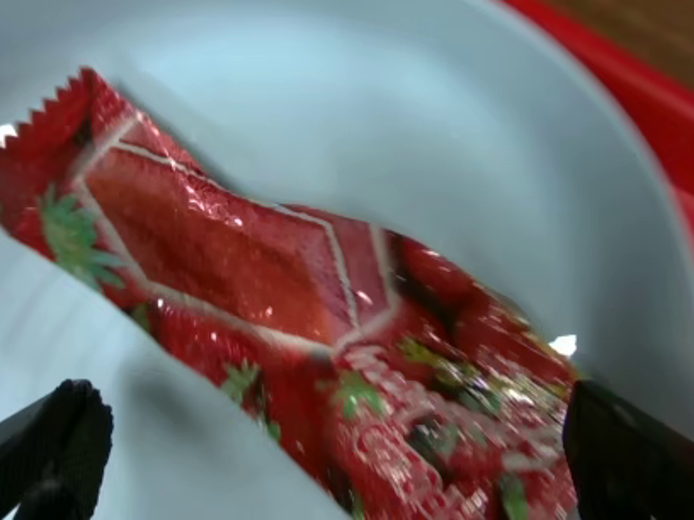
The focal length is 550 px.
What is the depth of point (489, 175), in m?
0.11
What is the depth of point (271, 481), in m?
0.12
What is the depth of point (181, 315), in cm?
10.1
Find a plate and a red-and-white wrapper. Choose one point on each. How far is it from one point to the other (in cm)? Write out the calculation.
Plate: at (402, 113), depth ~ 10.8 cm
Red-and-white wrapper: at (392, 373), depth ~ 11.1 cm
Difference in the image plane ~ 5.2 cm
Depth difference = 11.1 - 10.8 = 0.3 cm
Total distance = sqrt(difference in the image plane**2 + depth difference**2) = sqrt(5.2**2 + 0.3**2) = 5.2 cm
